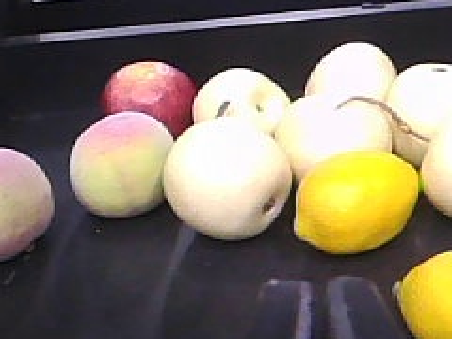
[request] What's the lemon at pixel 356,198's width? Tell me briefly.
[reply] Approximately 3.1 in.
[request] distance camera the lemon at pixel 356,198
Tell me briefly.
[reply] 23.1 in.
